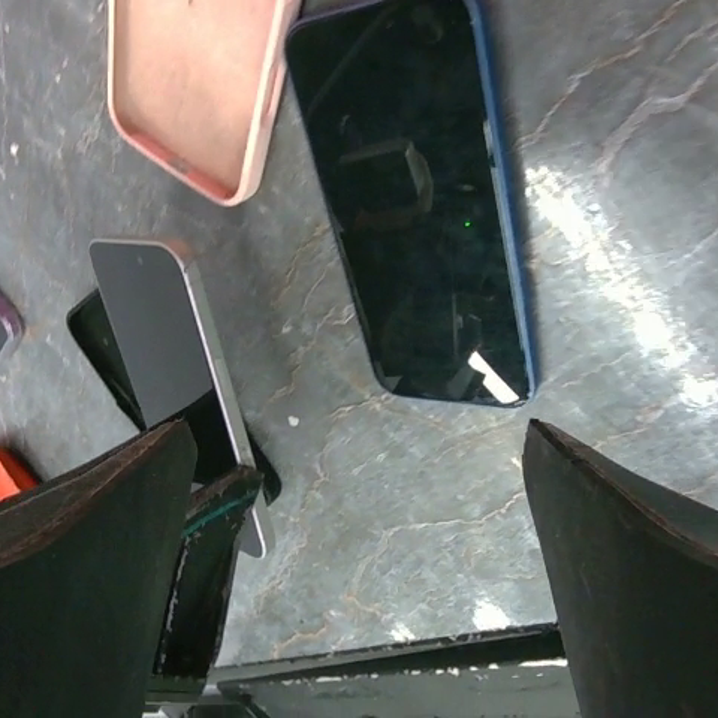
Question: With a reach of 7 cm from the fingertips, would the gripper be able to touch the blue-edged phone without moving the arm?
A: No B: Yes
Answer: A

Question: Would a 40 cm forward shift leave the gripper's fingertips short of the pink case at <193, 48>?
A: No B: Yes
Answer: A

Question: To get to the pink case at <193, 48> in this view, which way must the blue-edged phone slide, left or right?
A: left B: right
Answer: A

